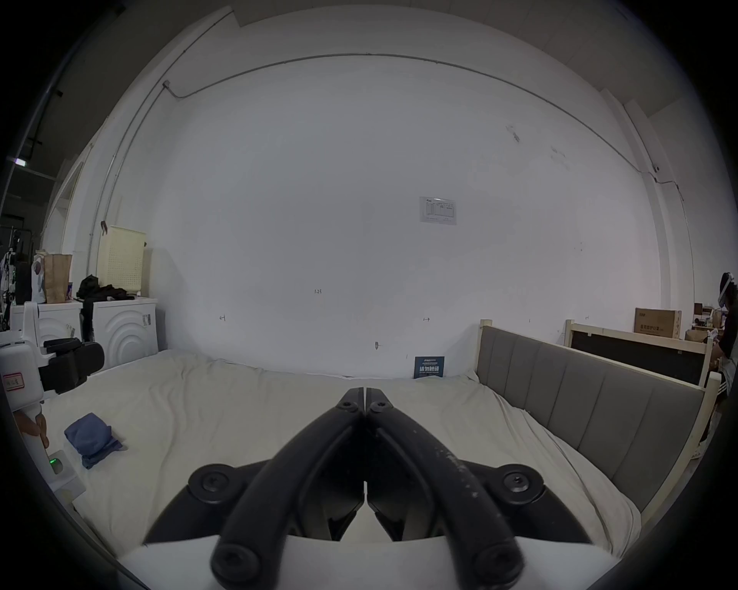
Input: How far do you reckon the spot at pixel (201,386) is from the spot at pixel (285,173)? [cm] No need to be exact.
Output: 127 cm.
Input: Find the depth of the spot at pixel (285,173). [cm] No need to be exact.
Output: 117 cm.
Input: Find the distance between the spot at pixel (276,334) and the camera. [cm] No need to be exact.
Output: 118 cm.
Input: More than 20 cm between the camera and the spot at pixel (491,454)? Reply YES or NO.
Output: YES.
